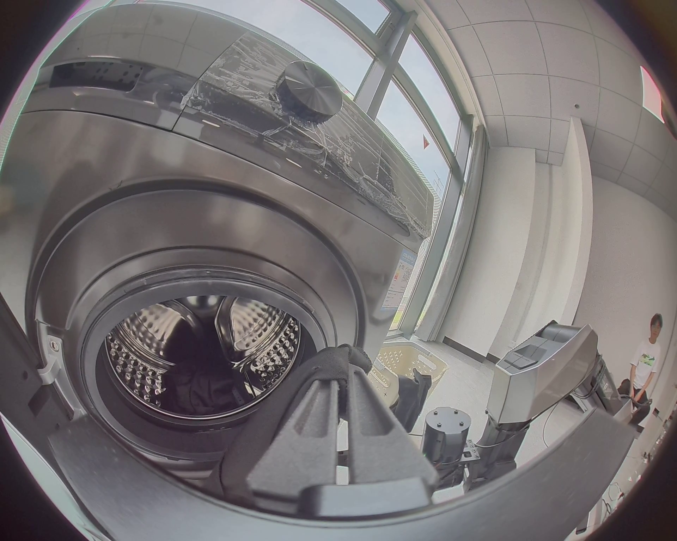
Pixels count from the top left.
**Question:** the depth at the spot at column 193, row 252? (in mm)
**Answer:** 121 millimetres or so.

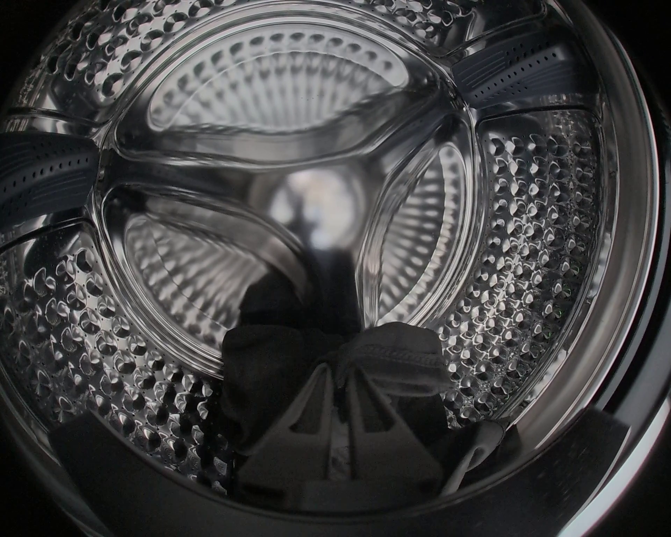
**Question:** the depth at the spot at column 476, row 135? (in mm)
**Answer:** 172 millimetres or so.

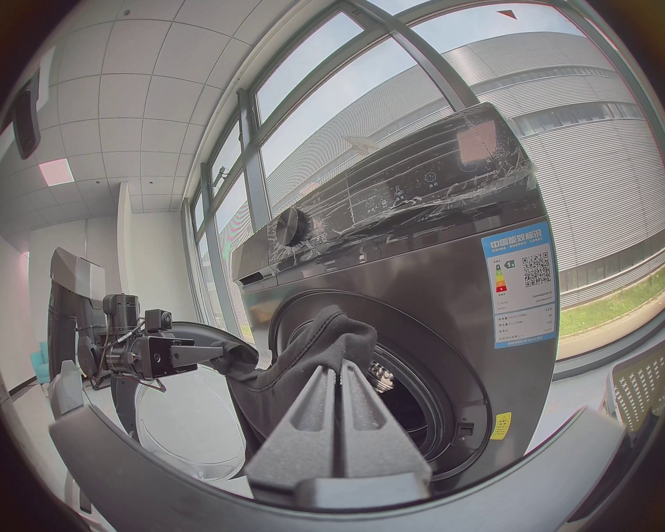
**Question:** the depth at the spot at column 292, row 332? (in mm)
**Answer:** 337 millimetres or so.

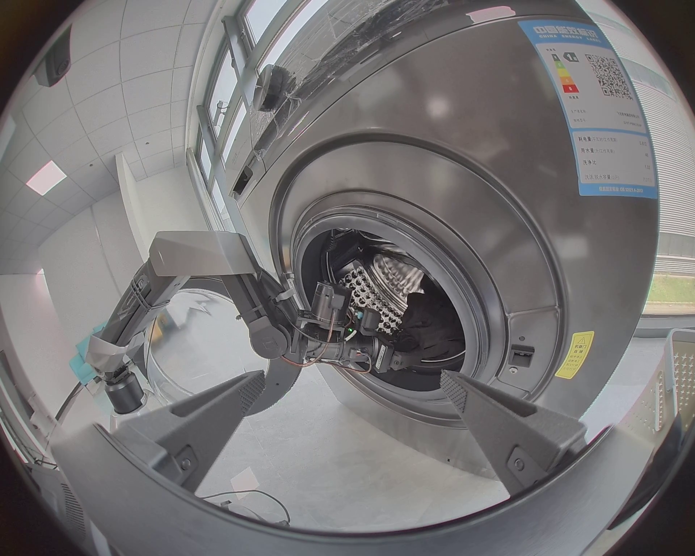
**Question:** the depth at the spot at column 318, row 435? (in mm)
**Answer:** 522 millimetres or so.

